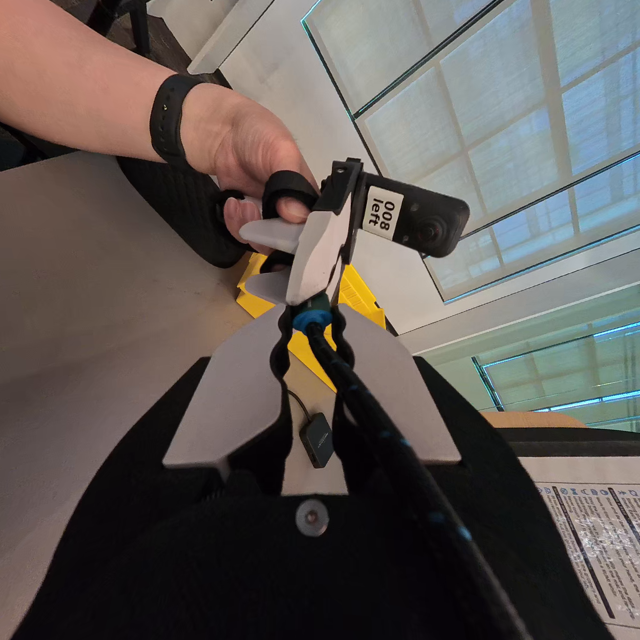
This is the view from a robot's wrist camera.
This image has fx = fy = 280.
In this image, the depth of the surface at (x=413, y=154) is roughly 2.55 m.
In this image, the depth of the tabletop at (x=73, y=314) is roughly 0.23 m.
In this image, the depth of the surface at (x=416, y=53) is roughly 2.14 m.
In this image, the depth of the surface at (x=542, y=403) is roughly 4.59 m.
